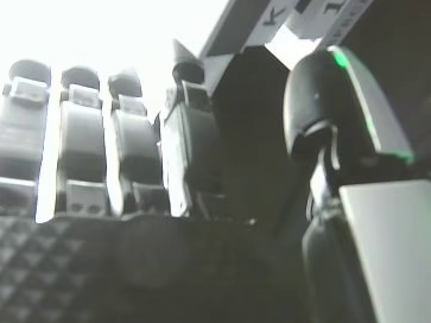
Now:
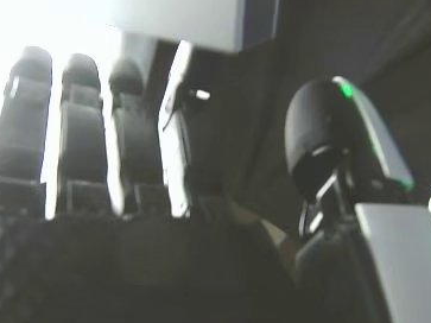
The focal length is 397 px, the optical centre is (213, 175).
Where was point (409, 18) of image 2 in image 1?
out of view
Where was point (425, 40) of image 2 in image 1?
out of view
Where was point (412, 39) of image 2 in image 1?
out of view
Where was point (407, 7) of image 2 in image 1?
out of view
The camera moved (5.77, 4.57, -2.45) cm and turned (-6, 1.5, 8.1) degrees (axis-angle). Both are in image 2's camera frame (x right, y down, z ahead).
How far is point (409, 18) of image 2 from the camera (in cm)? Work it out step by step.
In image 1: out of view, so can't triangulate
Depth ≈ 85.7 cm
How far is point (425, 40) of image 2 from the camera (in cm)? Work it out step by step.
In image 1: out of view, so can't triangulate
Depth ≈ 86.7 cm
